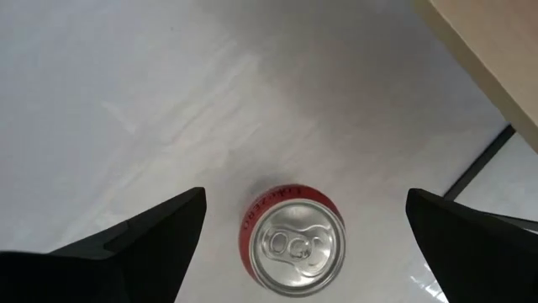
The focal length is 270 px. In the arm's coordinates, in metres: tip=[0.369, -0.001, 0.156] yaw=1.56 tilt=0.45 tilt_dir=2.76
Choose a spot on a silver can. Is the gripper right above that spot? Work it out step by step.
Silver can: pixel (292, 232)
Going straight down, the gripper lands at: (276, 194)
Error right in the picture ≈ 0.007 m
Error up in the picture ≈ -0.021 m
Picture right, in the arm's axes = (cos(yaw), sin(yaw)) = (cos(1.56), sin(1.56)) = (0.011, 1.000)
Picture up, in the arm's axes = (-sin(yaw), cos(yaw)) = (-1.000, 0.011)
Move = error right × picture right + error up × picture up = 0.007 × (0.011, 1.000) + (-0.021) × (-1.000, 0.011) = (0.021, 0.007) m
Goal = tip + move = (0.369, -0.001) + (0.021, 0.007) = (0.390, 0.006) m
Length of the move = √(0.021² + 0.007²) = 0.022 m
Lined up (within 0.02 m)? 0.022 ≥ 0.02, so no
